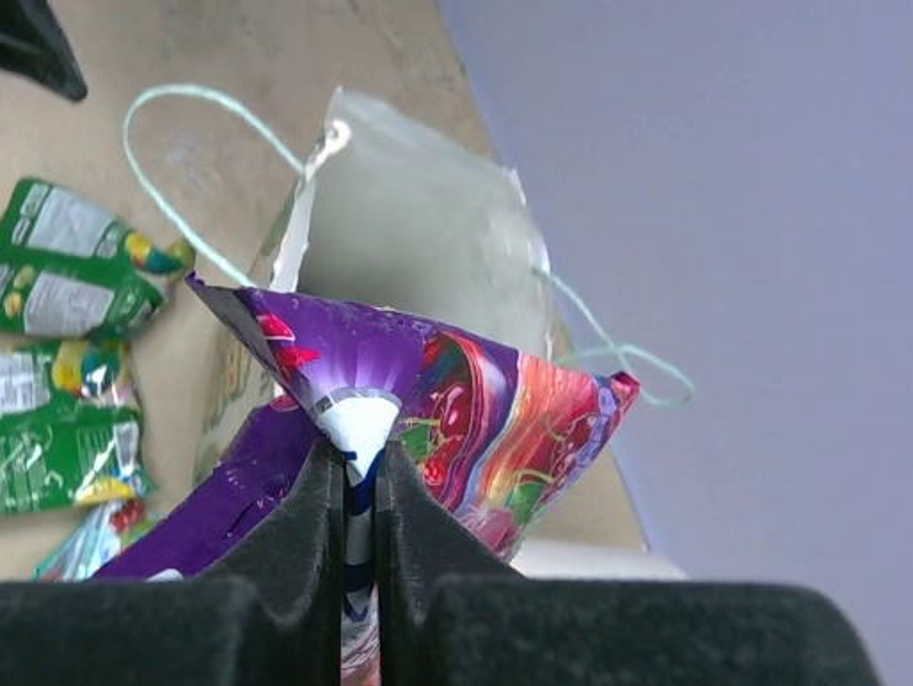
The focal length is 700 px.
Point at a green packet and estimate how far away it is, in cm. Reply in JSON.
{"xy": [61, 271], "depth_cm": 51.9}
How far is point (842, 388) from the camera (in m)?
0.523
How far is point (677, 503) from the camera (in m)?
0.676
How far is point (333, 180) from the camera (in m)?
0.448
